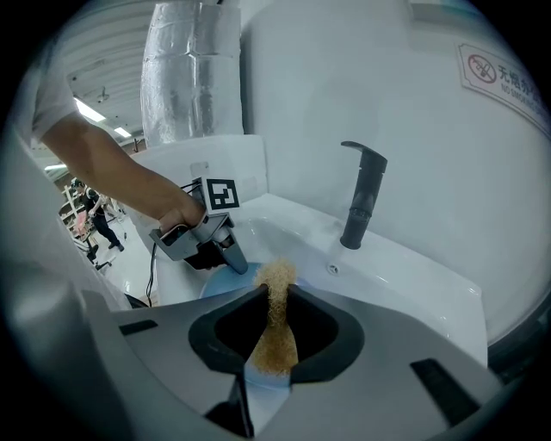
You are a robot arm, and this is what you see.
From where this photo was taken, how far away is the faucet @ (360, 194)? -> 7.5 inches
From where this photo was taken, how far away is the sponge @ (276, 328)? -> 3.8 inches
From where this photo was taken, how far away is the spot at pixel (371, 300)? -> 7.2 inches
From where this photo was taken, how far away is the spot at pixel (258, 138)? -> 17.3 inches
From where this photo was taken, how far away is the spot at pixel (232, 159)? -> 16.0 inches
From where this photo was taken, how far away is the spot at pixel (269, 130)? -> 16.5 inches
